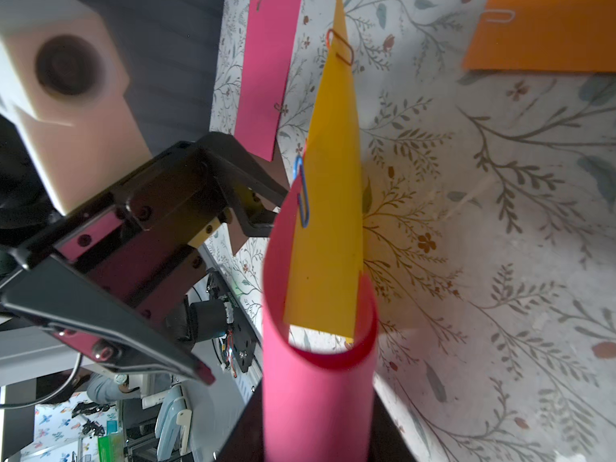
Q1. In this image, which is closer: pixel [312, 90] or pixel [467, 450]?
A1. Pixel [467, 450]

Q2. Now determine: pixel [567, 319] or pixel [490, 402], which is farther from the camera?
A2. Pixel [490, 402]

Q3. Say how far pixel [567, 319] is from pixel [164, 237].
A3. 22.5 centimetres

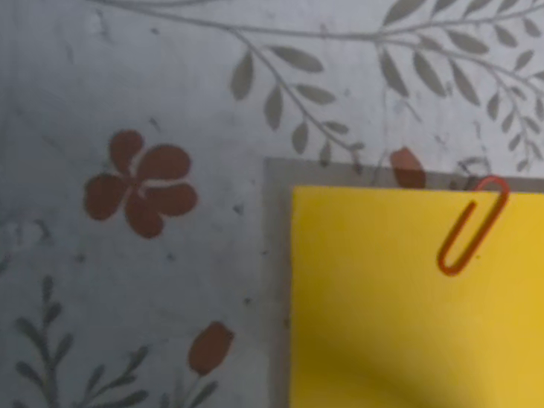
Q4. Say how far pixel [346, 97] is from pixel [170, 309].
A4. 4.8 centimetres

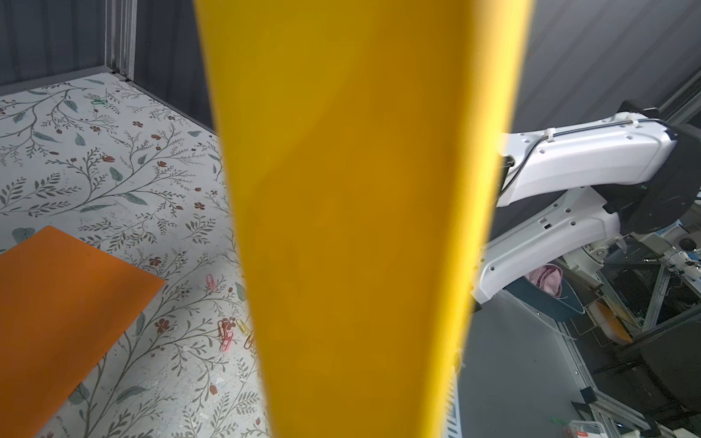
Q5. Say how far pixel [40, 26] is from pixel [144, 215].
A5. 37.7 centimetres

